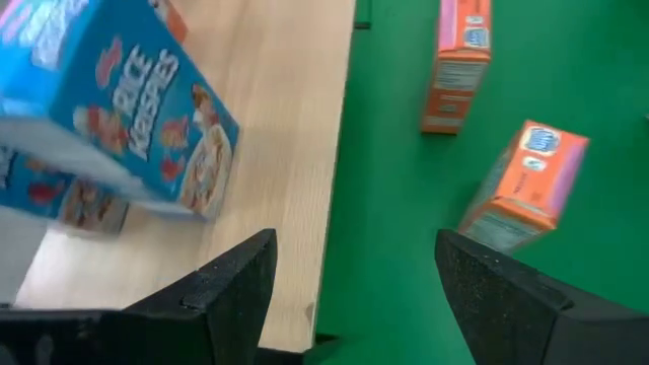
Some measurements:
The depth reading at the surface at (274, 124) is 234 millimeters.
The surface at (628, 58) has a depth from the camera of 380 millimeters.
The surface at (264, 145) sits 229 millimeters from the camera.
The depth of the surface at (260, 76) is 253 millimeters.
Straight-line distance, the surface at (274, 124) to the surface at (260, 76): 47 millimeters.
